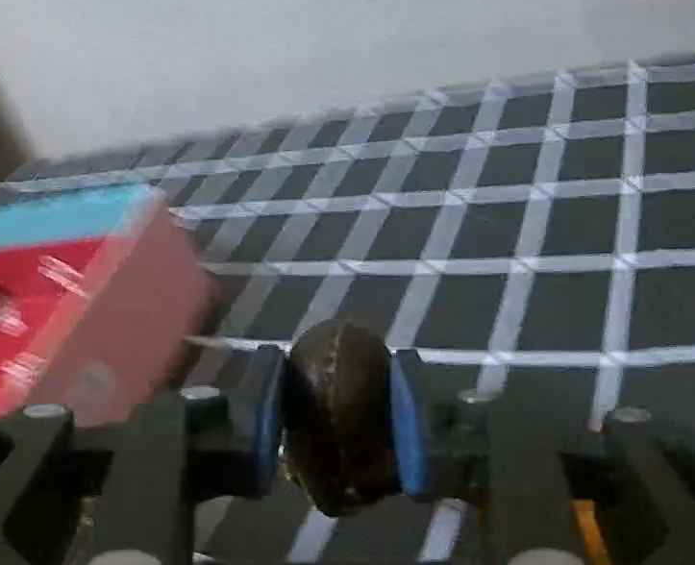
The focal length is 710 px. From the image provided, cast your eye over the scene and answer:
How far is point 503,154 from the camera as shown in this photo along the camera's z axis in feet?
1.06

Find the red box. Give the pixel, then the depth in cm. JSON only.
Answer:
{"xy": [36, 313], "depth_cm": 35.6}

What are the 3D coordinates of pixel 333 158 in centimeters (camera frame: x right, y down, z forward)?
(-0.8, -6.7, 37.9)

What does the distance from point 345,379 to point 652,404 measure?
12.0cm

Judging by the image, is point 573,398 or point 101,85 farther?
point 101,85

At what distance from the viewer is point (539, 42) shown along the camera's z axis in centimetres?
38.7

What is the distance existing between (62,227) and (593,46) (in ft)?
0.99

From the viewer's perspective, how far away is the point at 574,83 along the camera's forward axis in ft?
1.15

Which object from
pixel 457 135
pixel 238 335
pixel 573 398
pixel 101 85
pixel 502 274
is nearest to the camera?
pixel 573 398

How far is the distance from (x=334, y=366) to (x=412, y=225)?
0.19 metres

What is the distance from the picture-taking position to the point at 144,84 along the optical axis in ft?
1.70

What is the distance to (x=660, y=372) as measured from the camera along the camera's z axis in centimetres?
20.3

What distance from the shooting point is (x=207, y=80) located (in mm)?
495

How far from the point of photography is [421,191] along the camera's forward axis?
32.5 cm

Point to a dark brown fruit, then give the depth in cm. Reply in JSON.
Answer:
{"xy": [338, 427], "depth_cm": 11.6}

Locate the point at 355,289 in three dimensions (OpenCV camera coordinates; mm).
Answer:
(3, 3, 289)

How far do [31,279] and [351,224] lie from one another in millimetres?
178

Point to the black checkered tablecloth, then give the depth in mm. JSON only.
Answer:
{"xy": [640, 233], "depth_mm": 250}

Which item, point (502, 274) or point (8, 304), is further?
point (8, 304)

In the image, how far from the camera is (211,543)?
214mm
